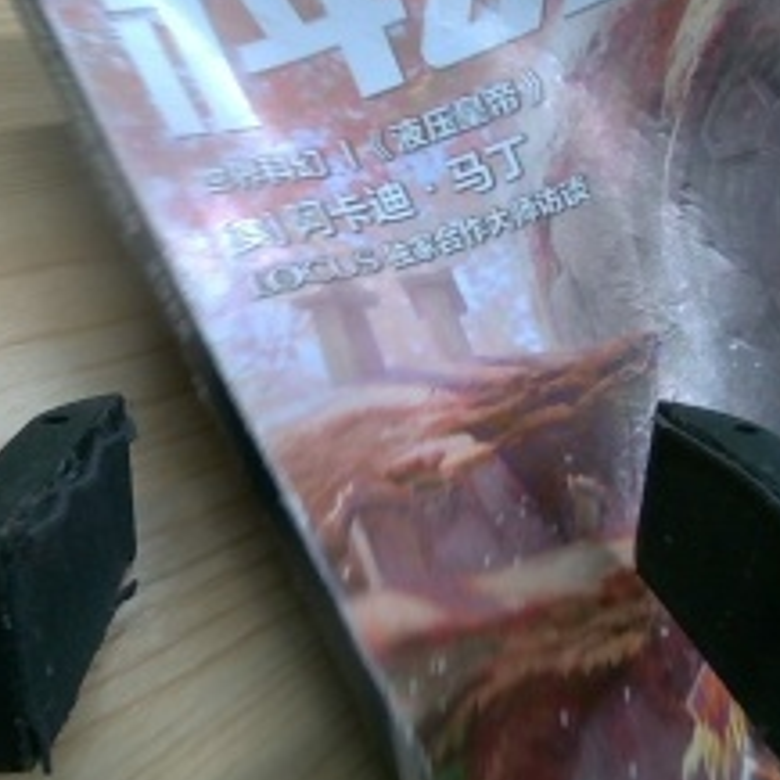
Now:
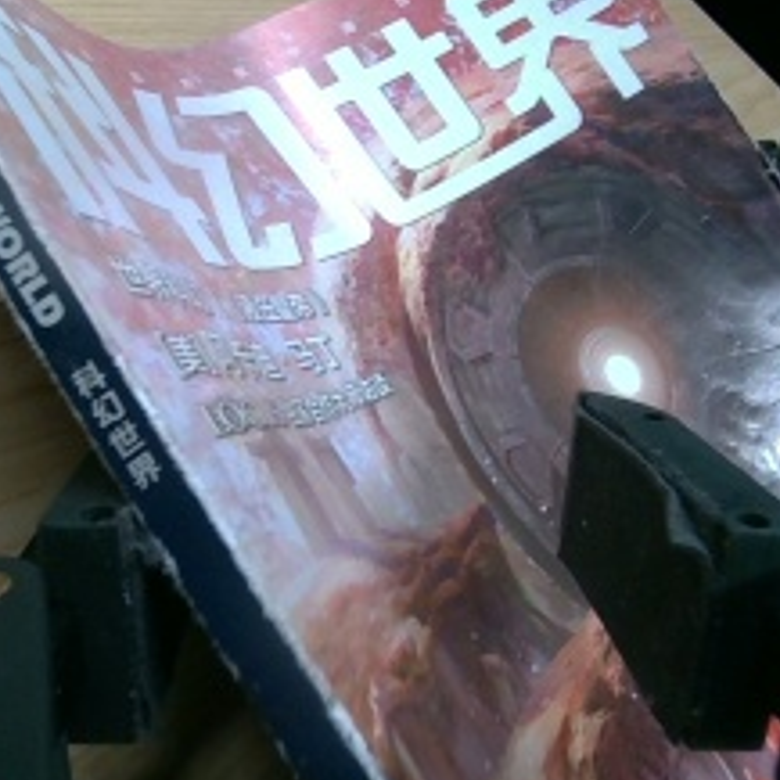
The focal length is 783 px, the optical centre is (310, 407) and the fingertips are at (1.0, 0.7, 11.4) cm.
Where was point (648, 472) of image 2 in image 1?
[758, 490]
